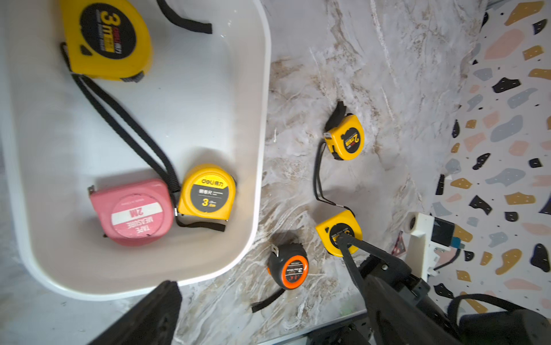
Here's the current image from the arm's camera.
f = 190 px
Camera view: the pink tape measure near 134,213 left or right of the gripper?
left
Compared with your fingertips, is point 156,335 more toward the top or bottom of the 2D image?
bottom
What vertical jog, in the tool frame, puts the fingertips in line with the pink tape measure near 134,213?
2.0 centimetres down
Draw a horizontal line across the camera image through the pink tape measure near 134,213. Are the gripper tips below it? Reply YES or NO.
YES
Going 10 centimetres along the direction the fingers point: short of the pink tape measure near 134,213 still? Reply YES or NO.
NO
